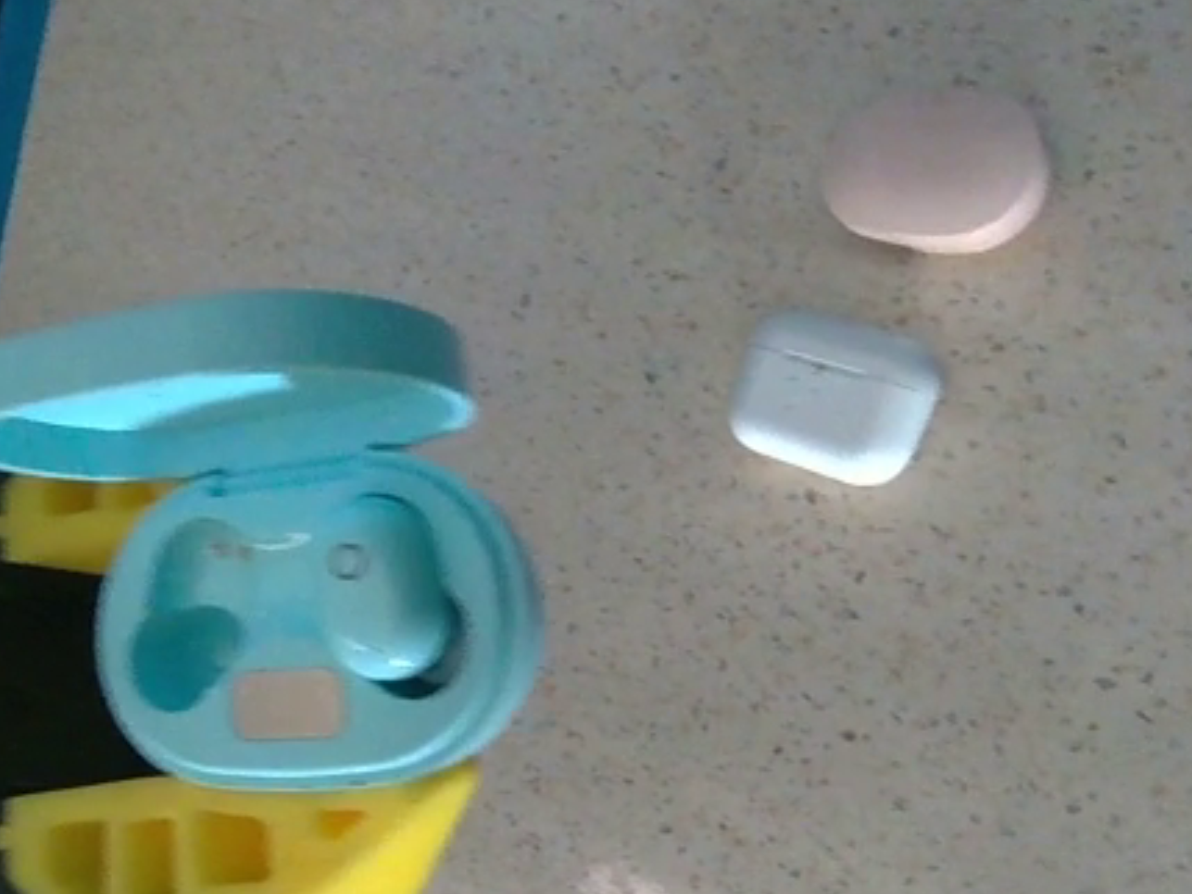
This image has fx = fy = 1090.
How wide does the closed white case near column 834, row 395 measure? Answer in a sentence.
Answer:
A grasp on the closed white case near column 834, row 395 requires a jaw opening of about 2.2 in.
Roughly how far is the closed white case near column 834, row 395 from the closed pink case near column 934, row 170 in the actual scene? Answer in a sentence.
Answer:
The vector from the closed white case near column 834, row 395 to the closed pink case near column 934, row 170 has a length of 2.6 in.
